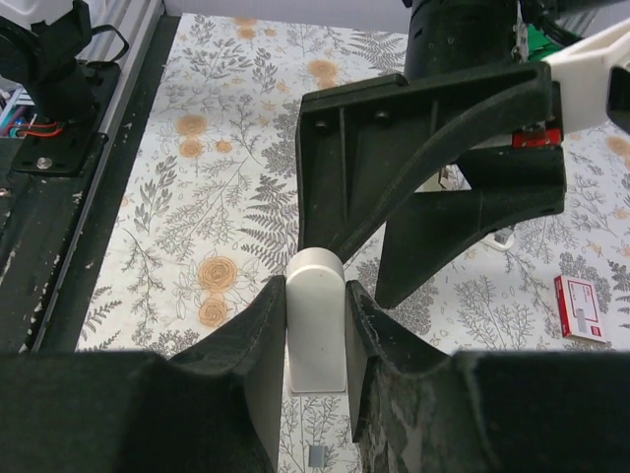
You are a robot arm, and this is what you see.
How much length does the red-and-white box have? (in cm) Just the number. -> 6.5
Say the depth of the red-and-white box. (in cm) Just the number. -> 38.9
